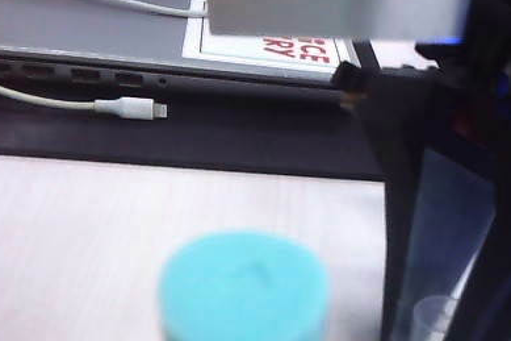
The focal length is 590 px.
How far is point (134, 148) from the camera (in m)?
0.266
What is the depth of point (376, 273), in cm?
22.8
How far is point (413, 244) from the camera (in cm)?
17.6
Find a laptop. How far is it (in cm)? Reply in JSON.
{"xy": [1, 21], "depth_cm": 29.8}
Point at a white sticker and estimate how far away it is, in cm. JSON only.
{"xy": [319, 55], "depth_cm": 32.3}
